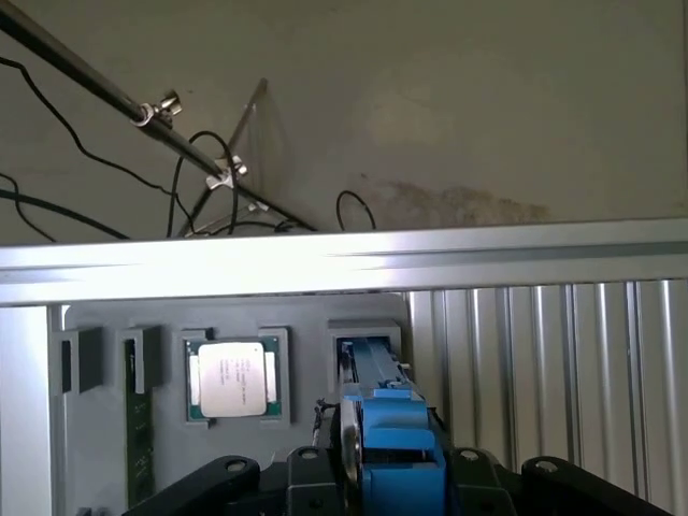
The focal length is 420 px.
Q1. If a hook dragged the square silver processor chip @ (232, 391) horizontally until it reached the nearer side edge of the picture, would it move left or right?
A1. Left.

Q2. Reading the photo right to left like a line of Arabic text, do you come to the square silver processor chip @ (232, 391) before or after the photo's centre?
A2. After.

